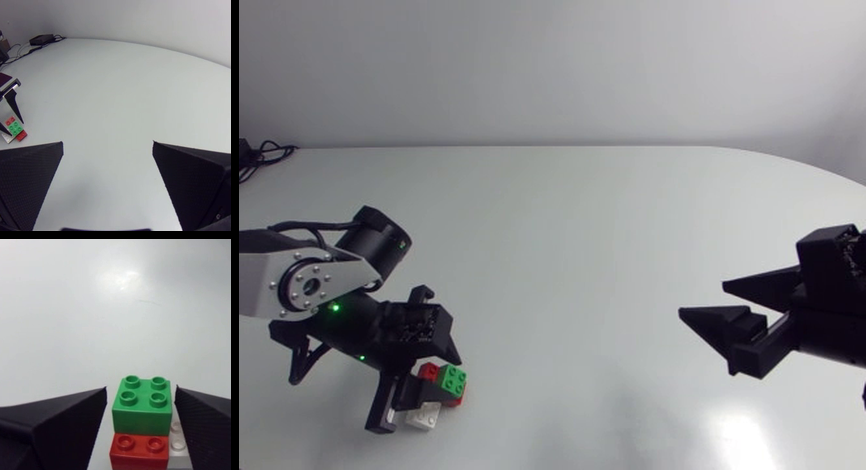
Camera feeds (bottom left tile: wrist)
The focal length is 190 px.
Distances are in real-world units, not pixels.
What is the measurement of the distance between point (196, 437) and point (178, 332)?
0.325ft

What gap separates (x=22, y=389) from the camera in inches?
6.87

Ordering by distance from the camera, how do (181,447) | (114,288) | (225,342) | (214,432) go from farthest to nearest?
(114,288) → (225,342) → (181,447) → (214,432)

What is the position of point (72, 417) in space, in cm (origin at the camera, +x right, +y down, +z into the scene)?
(-2.0, 2.9, 8.2)

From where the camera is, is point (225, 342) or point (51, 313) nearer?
point (225, 342)

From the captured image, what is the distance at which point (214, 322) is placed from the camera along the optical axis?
15.4 cm

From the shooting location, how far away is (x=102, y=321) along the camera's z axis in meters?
0.174

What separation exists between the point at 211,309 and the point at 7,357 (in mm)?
219

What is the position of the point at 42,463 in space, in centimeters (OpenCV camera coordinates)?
(-2.6, 3.8, 5.4)

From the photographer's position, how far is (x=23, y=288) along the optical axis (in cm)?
20.7

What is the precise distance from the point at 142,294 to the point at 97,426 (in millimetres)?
125

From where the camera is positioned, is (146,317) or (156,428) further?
(146,317)

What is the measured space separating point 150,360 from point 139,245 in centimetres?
13.3

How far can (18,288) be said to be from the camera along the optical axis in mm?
208

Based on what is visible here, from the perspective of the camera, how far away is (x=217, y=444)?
6.0 centimetres

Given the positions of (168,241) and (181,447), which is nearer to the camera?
(181,447)

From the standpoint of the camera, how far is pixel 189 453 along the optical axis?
0.309 feet

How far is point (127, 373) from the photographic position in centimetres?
15.9

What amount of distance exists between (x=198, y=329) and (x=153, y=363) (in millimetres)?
51

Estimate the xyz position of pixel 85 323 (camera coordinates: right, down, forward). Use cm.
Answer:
(-2.9, -2.9, 17.7)

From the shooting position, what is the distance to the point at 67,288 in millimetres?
192

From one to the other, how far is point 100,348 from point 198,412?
0.106 metres

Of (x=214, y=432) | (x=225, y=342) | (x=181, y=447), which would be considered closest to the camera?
(x=214, y=432)
